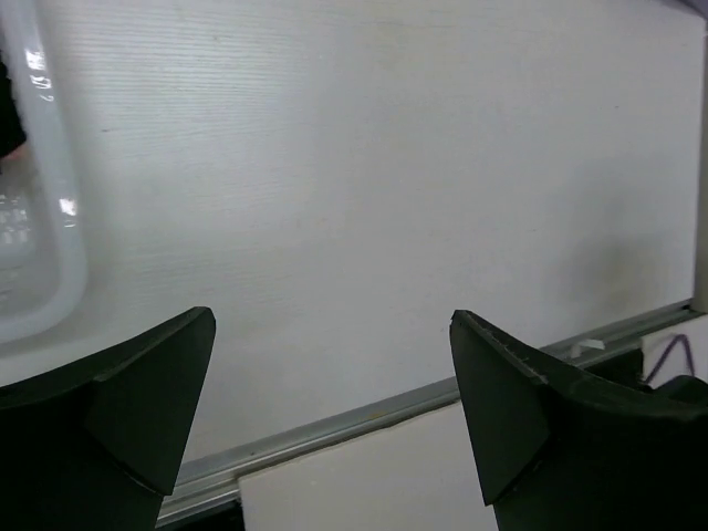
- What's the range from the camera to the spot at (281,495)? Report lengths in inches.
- About 17.1 inches.
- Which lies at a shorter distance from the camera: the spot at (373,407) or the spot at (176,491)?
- The spot at (176,491) sits closer.
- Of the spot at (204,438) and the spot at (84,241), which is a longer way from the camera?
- Probably the spot at (204,438).
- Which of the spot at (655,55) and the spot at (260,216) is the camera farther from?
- The spot at (655,55) lies farther out.
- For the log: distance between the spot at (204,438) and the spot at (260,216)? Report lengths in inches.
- Around 8.3 inches.
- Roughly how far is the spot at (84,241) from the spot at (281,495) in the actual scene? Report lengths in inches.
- It's about 11.9 inches.
